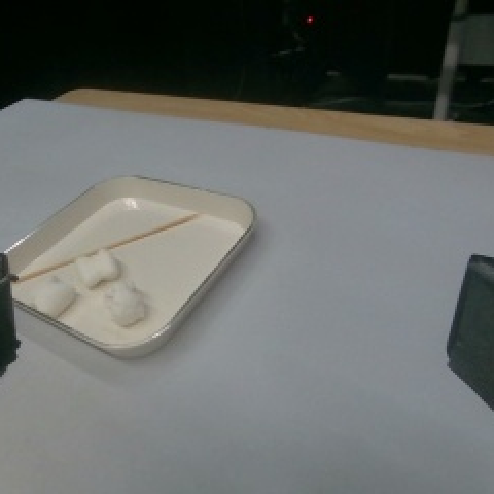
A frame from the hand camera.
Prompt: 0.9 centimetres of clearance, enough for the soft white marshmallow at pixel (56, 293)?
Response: no

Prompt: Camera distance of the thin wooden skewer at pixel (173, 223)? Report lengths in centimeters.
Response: 34

